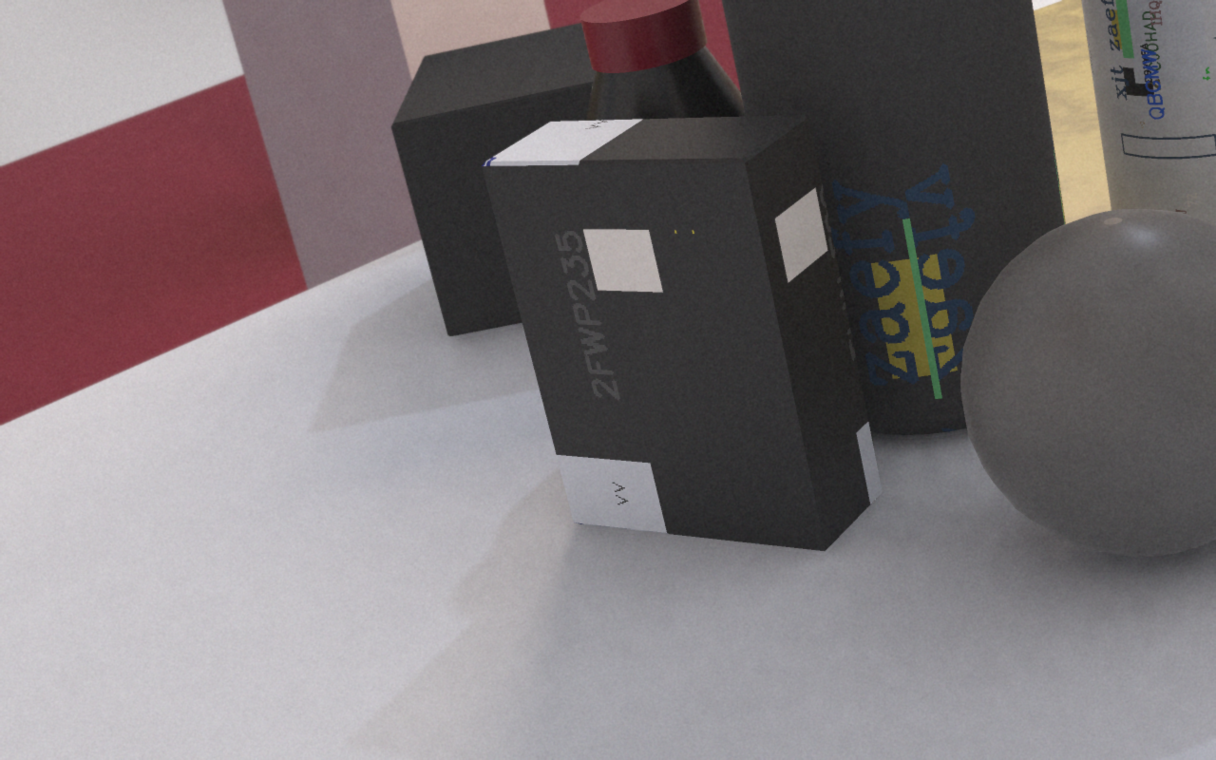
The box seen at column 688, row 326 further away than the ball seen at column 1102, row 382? Yes
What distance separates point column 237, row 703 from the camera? 19.1 inches
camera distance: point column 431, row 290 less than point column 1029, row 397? No
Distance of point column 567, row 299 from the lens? 19.6 inches
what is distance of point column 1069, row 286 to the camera 16.7 inches
